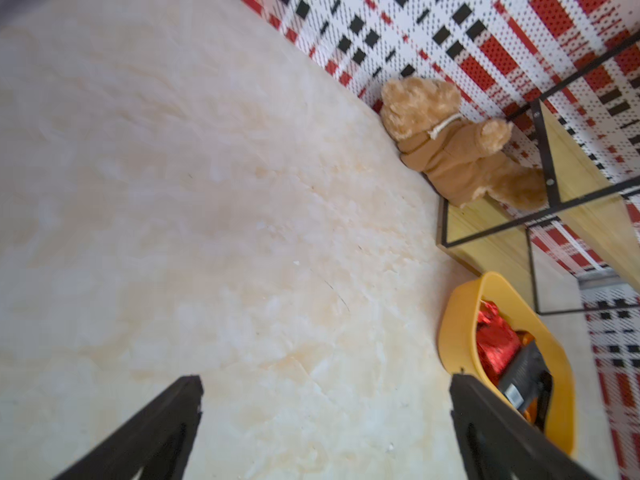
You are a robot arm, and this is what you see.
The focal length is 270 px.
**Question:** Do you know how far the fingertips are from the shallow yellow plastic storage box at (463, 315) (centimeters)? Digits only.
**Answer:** 31.9

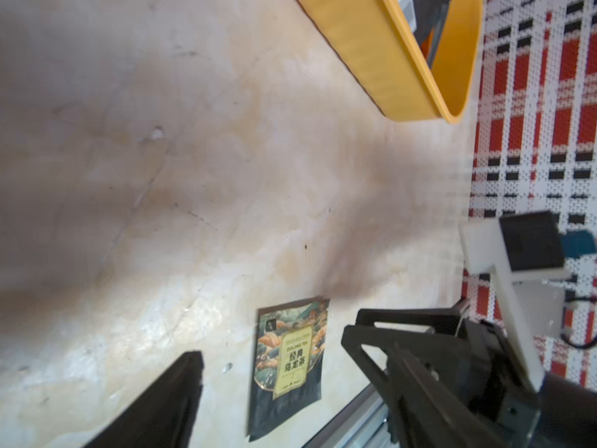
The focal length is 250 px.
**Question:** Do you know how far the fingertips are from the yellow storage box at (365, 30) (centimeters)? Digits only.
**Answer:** 19.7

